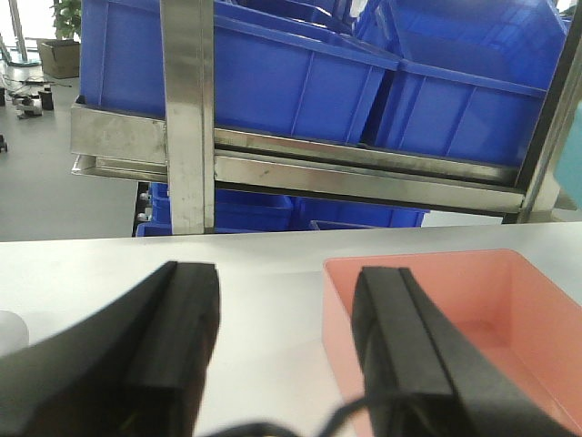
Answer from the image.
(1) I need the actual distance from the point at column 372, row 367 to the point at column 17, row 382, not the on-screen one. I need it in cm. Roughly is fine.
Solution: About 6 centimetres
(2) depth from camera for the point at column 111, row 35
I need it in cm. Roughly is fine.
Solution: About 60 centimetres
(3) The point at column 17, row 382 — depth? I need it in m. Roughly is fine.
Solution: About 0.06 metres
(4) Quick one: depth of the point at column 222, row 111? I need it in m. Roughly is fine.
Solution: About 0.68 metres
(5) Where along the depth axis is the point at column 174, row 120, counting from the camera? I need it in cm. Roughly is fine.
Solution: About 59 centimetres
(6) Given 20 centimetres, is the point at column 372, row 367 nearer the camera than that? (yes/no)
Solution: Yes
